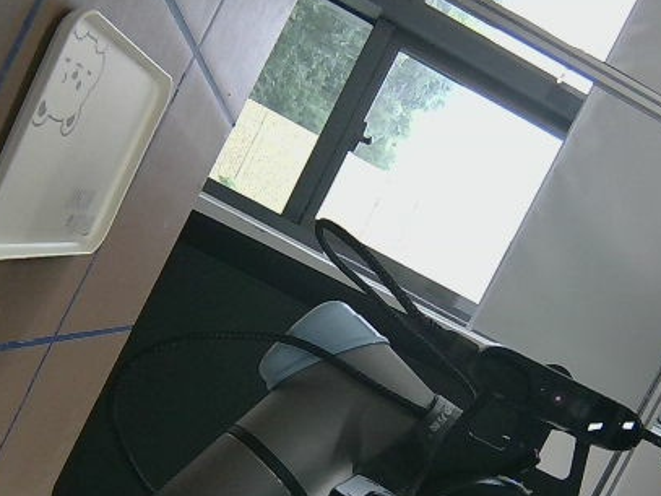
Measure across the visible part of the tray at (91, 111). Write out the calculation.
True size ≈ 22.4 cm
Opposite edges: (23, 257), (125, 38)
Size in the image = sqrt((125 - 23)^2 + (257 - 38)^2) = 242 px
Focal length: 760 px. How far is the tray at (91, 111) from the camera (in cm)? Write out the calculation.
Distance = focal length * true size / size in the image = 760 * 22.4 / 242 = 70.3 cm
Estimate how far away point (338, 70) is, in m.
2.670
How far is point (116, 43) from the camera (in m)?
0.684
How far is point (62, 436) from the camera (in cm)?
122.3
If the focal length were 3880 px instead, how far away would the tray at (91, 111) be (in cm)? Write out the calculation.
Distance = focal length * true size / size in the image = 3880 * 22.4 / 242 = 359.1 cm
